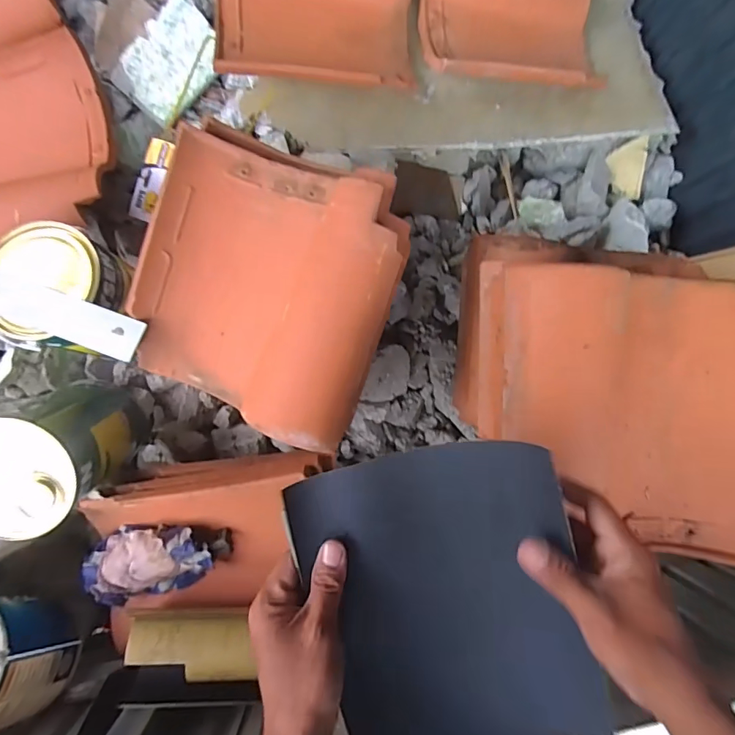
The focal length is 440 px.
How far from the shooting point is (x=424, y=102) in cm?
73.3

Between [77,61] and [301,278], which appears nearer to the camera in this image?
[301,278]

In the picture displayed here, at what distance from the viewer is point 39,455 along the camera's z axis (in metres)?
0.59

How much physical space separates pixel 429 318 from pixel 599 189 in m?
0.44

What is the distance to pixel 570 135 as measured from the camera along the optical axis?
0.76 metres

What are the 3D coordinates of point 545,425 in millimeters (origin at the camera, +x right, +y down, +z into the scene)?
(187, 59, 479)

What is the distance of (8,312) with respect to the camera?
56.8 centimetres

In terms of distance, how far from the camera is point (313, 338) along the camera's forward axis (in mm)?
538

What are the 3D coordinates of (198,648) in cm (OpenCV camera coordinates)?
(-21.9, 35.9, 60.6)

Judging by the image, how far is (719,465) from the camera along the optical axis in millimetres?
523

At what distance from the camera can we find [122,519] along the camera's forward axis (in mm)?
670

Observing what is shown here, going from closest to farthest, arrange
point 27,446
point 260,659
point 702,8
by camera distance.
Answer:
1. point 260,659
2. point 27,446
3. point 702,8

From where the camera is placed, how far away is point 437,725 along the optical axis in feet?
1.26

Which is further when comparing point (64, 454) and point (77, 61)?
point (77, 61)

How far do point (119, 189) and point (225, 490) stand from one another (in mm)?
614

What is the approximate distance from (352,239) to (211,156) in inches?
8.74

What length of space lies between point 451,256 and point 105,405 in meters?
0.66

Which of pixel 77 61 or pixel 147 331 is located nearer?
pixel 147 331

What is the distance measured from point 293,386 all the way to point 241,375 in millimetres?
86

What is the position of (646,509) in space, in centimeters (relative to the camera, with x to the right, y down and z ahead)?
(32.4, 16.2, 53.5)

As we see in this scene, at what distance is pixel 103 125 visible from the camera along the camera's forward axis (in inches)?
28.17

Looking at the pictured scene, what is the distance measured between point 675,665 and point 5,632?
760 millimetres

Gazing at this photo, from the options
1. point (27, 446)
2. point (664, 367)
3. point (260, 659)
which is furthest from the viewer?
point (27, 446)
